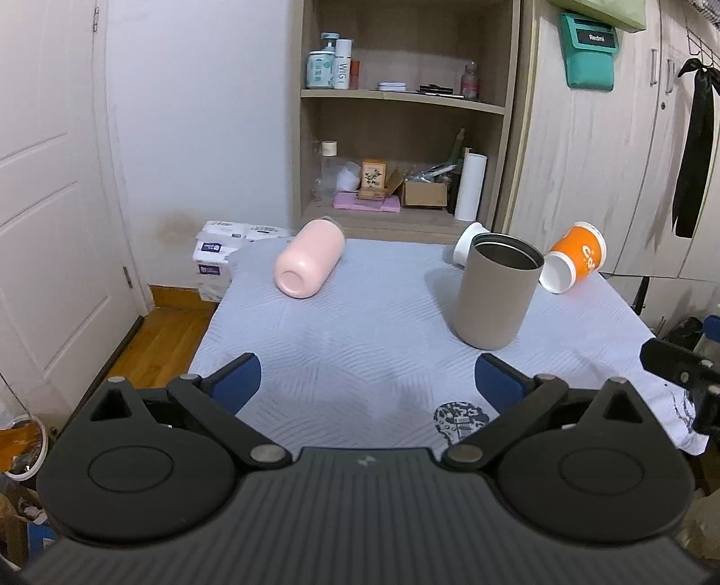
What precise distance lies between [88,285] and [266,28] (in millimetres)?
1112

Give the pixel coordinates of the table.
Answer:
(360,351)

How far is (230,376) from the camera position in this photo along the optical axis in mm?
111

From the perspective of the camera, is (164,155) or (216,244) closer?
(216,244)

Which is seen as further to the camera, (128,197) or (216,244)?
(128,197)

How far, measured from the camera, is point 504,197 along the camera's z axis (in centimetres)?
73.0

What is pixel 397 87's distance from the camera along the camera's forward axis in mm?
722

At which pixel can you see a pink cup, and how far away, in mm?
(310, 264), 359 mm

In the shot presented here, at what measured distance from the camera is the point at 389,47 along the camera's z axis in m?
0.79

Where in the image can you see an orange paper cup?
(573, 264)

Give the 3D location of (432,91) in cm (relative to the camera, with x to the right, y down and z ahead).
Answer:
(17.5, -48.1, 74.9)

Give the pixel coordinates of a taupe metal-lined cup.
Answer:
(495, 292)

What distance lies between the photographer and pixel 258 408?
0.25 metres

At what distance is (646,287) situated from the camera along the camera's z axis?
0.79m

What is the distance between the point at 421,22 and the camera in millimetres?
745

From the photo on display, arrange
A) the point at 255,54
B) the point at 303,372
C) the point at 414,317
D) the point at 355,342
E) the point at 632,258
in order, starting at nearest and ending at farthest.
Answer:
the point at 303,372
the point at 355,342
the point at 414,317
the point at 632,258
the point at 255,54

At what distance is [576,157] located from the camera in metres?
0.61

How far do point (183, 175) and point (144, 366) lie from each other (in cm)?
77.2

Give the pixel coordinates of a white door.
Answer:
[45,202]

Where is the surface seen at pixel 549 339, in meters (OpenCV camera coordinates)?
(0.215, 0.070, 0.342)

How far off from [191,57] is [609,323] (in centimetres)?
133.2

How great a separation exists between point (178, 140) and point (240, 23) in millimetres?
477
